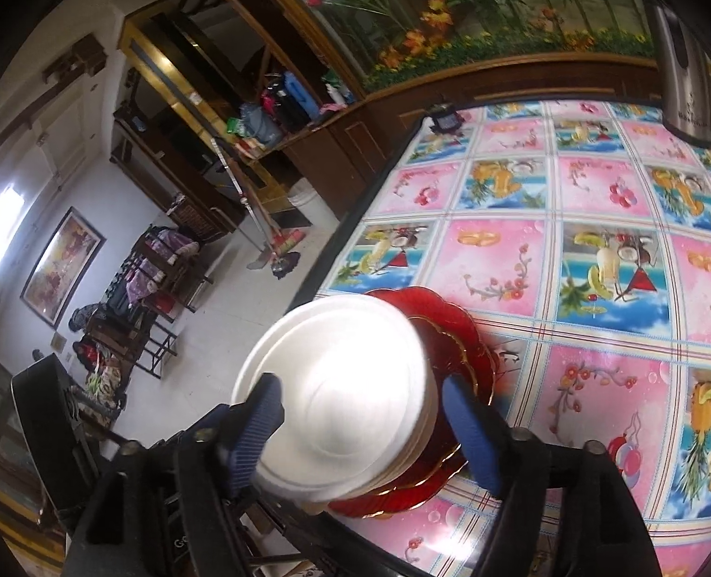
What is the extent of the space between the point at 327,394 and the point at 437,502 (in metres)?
0.127

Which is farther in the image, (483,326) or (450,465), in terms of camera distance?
(483,326)

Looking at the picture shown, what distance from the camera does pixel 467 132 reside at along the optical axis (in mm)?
480

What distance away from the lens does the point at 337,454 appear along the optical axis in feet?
0.591

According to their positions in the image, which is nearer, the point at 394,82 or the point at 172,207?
the point at 394,82

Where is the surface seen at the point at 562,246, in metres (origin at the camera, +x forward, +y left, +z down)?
(0.240, -0.217, -0.047)

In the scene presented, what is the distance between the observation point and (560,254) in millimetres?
237

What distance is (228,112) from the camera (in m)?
1.679

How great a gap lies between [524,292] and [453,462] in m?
0.169

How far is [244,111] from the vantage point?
4.827 feet

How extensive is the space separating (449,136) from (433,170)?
0.435 ft

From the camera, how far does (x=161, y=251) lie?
251.5 centimetres

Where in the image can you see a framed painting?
[61, 266]

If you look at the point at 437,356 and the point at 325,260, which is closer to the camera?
the point at 437,356

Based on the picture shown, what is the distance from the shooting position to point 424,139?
0.546m

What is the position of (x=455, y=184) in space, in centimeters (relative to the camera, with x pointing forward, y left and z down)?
(39.5, -15.0, -16.0)

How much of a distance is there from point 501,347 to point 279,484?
0.676ft

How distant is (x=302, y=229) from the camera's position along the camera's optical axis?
7.672 feet
